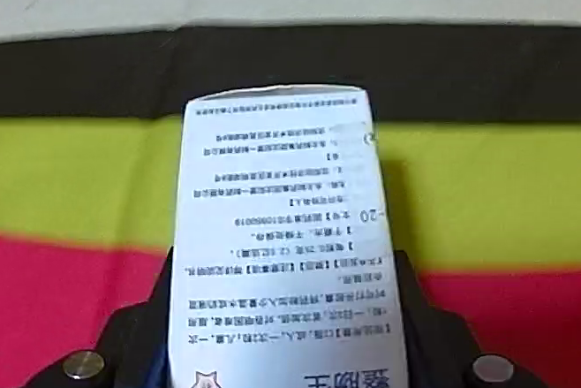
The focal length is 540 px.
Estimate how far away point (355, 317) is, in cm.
8.2
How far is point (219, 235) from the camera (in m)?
0.09
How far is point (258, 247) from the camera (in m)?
0.09
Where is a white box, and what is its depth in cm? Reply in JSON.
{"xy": [286, 262], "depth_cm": 8.7}
